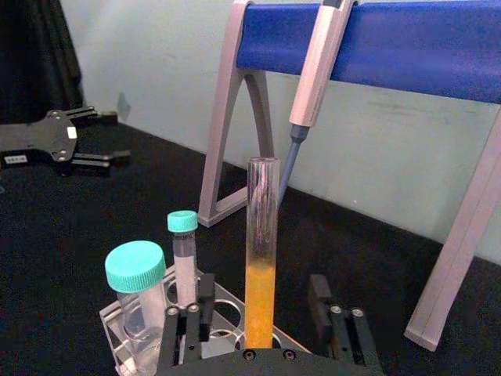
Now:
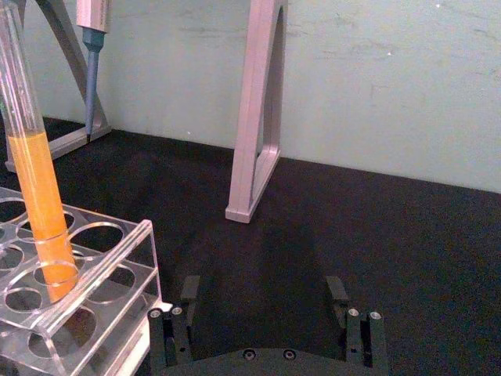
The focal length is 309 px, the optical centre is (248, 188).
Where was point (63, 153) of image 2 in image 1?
[237, 209]
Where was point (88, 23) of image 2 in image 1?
[300, 121]
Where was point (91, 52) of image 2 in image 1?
[294, 142]
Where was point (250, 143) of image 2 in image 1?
[456, 269]
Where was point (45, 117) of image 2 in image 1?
[220, 161]
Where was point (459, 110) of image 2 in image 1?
out of view
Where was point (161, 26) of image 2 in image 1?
[349, 98]
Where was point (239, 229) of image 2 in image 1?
[422, 356]
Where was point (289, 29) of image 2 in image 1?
out of view
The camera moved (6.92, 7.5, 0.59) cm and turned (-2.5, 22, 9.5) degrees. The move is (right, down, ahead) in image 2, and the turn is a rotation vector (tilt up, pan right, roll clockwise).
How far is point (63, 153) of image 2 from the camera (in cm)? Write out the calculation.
Same point in image 1: (237, 209)
Lens distortion: small
Corrected for the turn = (237, 209) rotated by (2.5, -22, -9.5) degrees = (114, 209)
Disparity in y = 209 - 153 = 56 px
Pixels from centre = 209 - 188 = 21 px
Depth = (focal length * move down - pixels from centre * move ahead) / disparity = (309 * 7.5 - 21 * 0.59) / 56 = (2317.5 - 12.39) / 56 = 2305.11 / 56 = 41.2 cm
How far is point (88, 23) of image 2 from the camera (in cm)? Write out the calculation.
Same point in image 1: (300, 121)
Lens distortion: small
Corrected for the turn = (300, 121) rotated by (2.5, -22, -9.5) degrees = (167, 108)
Disparity in y = 108 - 23 = 85 px
Pixels from centre = 108 - 188 = -80 px
Depth = (focal length * move down - pixels from centre * move ahead) / disparity = (309 * 7.5 - (-80) * 0.59) / 85 = (2317.5 - (-47.2)) / 85 = 2364.7 / 85 = 27.8 cm
